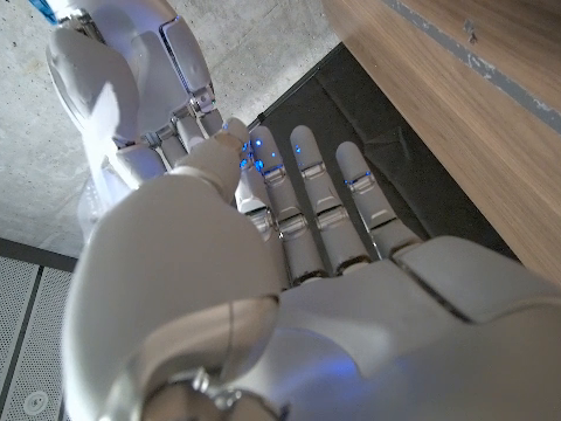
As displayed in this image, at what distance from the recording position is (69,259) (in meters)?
1.29

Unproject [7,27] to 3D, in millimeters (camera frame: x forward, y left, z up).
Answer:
(647, 694, 426)

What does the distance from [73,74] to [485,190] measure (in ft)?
1.55

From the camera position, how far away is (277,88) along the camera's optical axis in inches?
36.30

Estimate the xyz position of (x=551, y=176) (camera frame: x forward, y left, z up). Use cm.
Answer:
(24.5, -24.4, 2.8)

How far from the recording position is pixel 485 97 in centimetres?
27.8

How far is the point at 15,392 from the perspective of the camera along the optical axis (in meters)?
0.91

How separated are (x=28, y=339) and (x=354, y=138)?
1421 millimetres

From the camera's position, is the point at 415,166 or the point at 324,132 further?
the point at 324,132

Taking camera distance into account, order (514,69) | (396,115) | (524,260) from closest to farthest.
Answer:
1. (514,69)
2. (524,260)
3. (396,115)

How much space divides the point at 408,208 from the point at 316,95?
0.46m

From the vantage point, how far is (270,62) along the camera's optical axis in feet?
2.81

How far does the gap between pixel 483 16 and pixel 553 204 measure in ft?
0.57

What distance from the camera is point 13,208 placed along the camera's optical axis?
101.1 centimetres

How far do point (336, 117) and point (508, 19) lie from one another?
21.32 inches

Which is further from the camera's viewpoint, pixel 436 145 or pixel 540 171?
pixel 436 145

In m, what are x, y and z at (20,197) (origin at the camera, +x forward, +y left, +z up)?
(0.985, 1.023, 0.048)

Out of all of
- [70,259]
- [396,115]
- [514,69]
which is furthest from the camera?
[70,259]

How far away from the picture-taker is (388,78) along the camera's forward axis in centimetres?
54.8

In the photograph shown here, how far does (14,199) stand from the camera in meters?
0.99

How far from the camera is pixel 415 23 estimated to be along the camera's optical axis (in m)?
0.34

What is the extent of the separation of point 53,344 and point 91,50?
140.2cm

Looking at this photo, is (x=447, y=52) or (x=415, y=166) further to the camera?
(x=415, y=166)
